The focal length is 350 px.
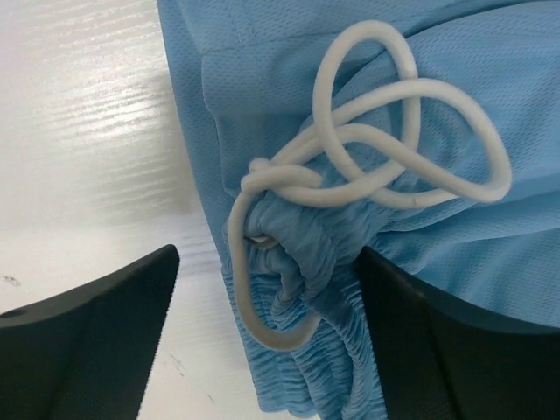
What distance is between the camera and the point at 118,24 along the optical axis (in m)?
0.13

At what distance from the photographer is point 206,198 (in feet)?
0.50

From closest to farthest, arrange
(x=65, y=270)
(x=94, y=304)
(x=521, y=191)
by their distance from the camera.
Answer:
(x=94, y=304) → (x=521, y=191) → (x=65, y=270)

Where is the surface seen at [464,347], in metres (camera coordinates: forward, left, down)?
(0.064, -0.034, 0.025)

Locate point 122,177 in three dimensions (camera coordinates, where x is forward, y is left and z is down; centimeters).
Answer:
(15.5, 7.3, -1.7)

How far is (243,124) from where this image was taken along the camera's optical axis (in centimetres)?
13.1

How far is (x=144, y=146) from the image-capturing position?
0.493 feet

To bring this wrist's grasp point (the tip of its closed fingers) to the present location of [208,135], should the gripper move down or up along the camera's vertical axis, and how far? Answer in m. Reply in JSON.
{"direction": "up", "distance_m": 0.049}

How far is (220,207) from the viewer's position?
15.2 cm

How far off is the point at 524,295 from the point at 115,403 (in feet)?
0.60

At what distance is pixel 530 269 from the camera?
0.16m

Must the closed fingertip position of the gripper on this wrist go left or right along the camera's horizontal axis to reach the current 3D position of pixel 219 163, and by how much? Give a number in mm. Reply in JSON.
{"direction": "left", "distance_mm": 20}

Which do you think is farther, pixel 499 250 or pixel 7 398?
pixel 499 250

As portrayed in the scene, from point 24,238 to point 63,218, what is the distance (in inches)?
0.93

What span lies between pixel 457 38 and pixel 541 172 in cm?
6.6

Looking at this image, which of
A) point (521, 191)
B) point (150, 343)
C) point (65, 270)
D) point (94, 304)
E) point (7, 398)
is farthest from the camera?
point (65, 270)

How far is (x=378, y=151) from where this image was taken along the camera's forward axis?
4.78 inches

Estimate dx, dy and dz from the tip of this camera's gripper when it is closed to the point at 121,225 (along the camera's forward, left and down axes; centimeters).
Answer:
(1.6, 7.2, -1.1)

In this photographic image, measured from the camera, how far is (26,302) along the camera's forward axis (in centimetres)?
17.9

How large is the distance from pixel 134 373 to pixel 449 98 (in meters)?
0.14

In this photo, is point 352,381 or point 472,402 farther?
point 352,381

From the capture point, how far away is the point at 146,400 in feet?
0.72

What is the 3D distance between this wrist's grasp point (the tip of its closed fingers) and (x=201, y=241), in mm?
42

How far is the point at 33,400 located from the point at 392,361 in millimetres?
91

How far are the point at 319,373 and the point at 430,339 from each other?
0.09m

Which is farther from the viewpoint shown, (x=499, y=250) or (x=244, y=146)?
(x=499, y=250)

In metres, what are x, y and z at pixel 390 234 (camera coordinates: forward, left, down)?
(0.147, -0.047, 0.008)
